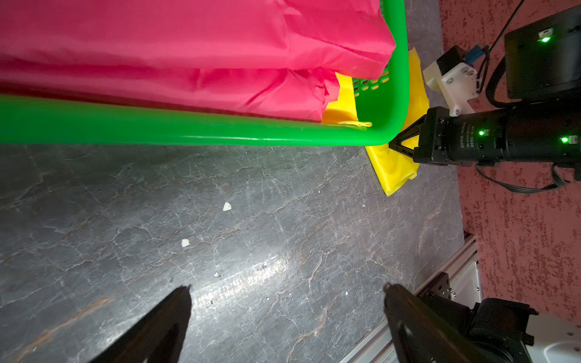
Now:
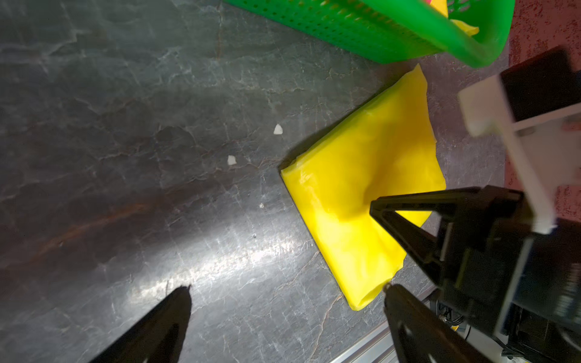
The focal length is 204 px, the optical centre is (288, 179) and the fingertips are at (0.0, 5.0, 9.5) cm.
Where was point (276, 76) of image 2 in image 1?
[221, 163]
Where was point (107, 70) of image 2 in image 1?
[70, 197]
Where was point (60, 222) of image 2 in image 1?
[33, 331]
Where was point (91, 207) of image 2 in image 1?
[61, 311]
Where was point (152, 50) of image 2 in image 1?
[108, 172]
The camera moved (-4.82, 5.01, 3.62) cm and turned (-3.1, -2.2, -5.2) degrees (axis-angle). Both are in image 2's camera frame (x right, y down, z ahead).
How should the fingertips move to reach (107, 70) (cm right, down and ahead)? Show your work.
In image 1: (70, 197)
Lens distortion: small, but non-square pixels can throw off triangulation
Depth ≈ 12.0 cm
Right of the camera ≈ -10.7 cm
Down from the camera ≈ -6.0 cm
Offset = (right, down, depth) − fingertips = (-10.7, -6.0, 12.0) − (0.0, 5.0, 9.5) = (-10.7, -11.0, 2.5) cm
Between the fingers? no
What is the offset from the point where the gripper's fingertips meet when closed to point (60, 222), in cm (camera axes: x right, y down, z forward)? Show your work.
In image 1: (33, 331)
Lens distortion: small, but non-square pixels can throw off triangulation
Depth ≈ 11.2 cm
Right of the camera ≈ -12.6 cm
Down from the camera ≈ 2.2 cm
Offset = (right, down, depth) − fingertips = (-12.6, 2.2, 11.2) − (0.0, 5.0, 9.5) = (-12.6, -2.8, 1.7) cm
Between the fingers? no
